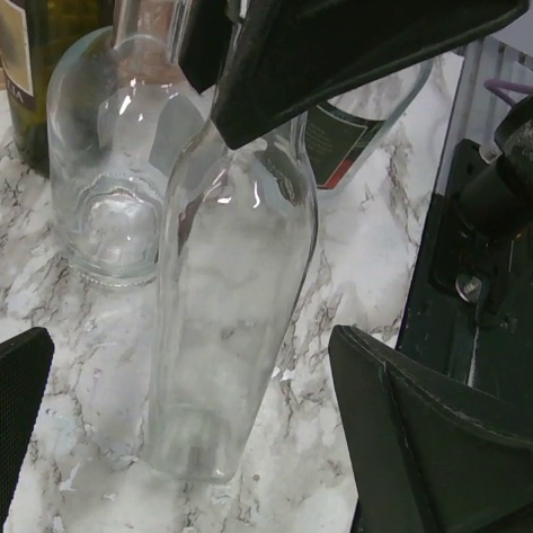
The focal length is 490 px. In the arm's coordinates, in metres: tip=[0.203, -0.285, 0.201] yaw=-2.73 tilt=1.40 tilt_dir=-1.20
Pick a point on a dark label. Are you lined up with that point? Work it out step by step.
Dark label: pixel (339, 132)
Going straight down, the gripper lands at: (135, 452)
Offset right in the image: about 0.120 m
Offset up in the image: about 0.203 m
Image right, in the arm's axes = (cos(yaw), sin(yaw)) = (cos(-2.73), sin(-2.73)) = (-0.916, -0.400)
Image up, in the arm's axes = (-sin(yaw), cos(yaw)) = (0.400, -0.916)
Move = offset right * image right + offset up * image up = 0.120 * (-0.916, -0.400) + 0.203 * (0.400, -0.916) = (-0.029, -0.234) m
Goal = tip + move = (0.203, -0.285) + (-0.029, -0.234) = (0.174, -0.519) m
Distance to move = sqrt((-0.029)^2 + (-0.234)^2) = 0.236 m
Lined up (within 0.02 m)? 0.236 >= 0.02, so no
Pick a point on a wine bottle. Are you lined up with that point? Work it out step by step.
Wine bottle: pixel (41, 25)
Going straight down, the gripper lands at: (135, 452)
Offset right in the image: about -0.077 m
Offset up in the image: about 0.189 m
Image right, in the arm's axes = (cos(yaw), sin(yaw)) = (cos(-2.73), sin(-2.73)) = (-0.916, -0.400)
Image up, in the arm's axes = (-sin(yaw), cos(yaw)) = (0.400, -0.916)
Move = offset right * image right + offset up * image up = -0.077 * (-0.916, -0.400) + 0.189 * (0.400, -0.916) = (0.146, -0.142) m
Goal = tip + move = (0.203, -0.285) + (0.146, -0.142) = (0.349, -0.427) m
Distance to move = sqrt(0.146^2 + (-0.142)^2) = 0.204 m
Lined up (within 0.02 m)? 0.204 >= 0.02, so no
